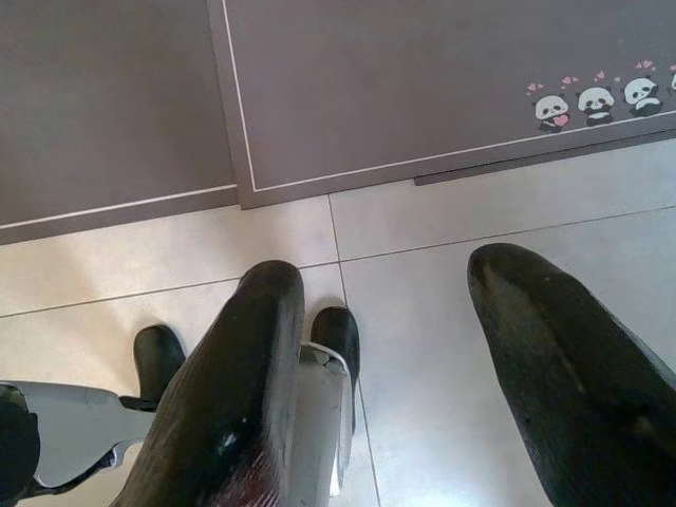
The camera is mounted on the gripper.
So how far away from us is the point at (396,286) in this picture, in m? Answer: 0.625 m.
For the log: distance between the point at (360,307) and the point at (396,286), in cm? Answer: 6.1 cm.
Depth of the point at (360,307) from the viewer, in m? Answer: 0.627 m.
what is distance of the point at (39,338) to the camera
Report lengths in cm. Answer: 64.1 cm.
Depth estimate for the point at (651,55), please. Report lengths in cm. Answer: 60.4 cm.
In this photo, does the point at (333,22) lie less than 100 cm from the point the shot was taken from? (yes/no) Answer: Yes.
